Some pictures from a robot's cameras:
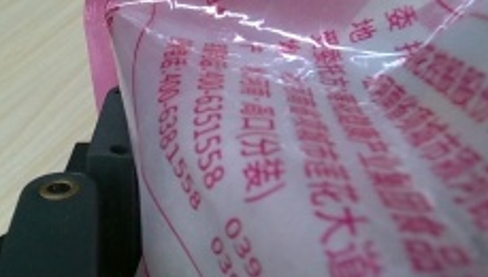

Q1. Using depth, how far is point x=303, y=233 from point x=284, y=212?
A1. Approx. 0.4 cm

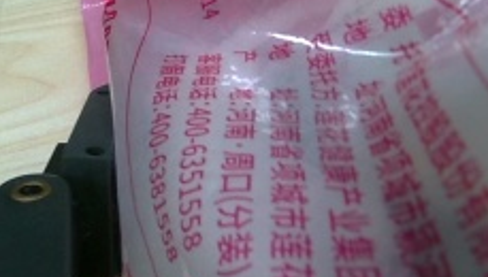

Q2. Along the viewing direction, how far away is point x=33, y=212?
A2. Approx. 6.8 cm

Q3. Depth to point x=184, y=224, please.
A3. Approx. 7.6 cm

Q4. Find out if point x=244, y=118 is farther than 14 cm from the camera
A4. No

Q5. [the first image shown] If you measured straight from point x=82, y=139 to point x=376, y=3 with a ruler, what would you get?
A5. Approx. 17.7 cm

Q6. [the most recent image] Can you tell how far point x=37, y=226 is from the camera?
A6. Approx. 6.4 cm

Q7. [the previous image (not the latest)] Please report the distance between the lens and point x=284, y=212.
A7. Approx. 6.9 cm

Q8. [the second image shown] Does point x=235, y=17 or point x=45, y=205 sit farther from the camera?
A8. Point x=235, y=17

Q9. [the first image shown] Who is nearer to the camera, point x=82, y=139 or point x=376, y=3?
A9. Point x=376, y=3

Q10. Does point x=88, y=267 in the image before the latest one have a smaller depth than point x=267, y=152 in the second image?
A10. Yes

